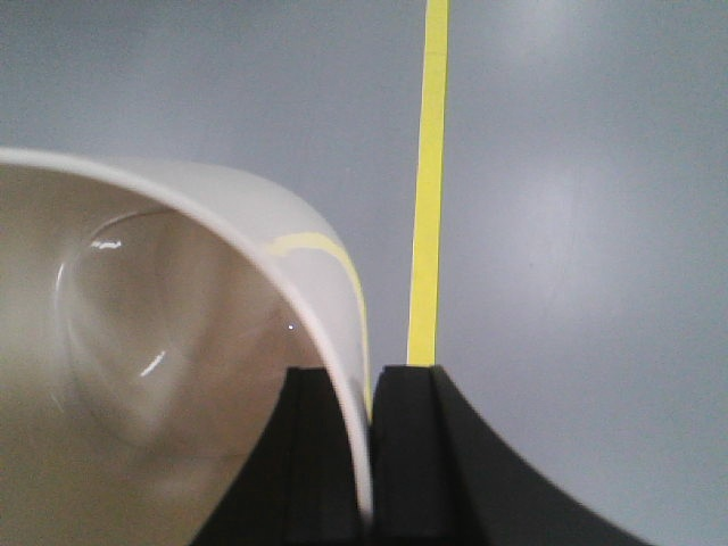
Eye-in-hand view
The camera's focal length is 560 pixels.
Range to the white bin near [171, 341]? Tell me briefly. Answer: It's roughly 212 mm from the lens.
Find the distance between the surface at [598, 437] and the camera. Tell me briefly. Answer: Approximately 1015 mm.
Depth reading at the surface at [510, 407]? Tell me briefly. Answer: Maybe 1056 mm.
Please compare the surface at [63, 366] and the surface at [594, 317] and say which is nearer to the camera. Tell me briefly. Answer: The surface at [63, 366] is closest.
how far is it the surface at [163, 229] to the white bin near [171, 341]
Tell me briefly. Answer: Best guess: 58 mm.
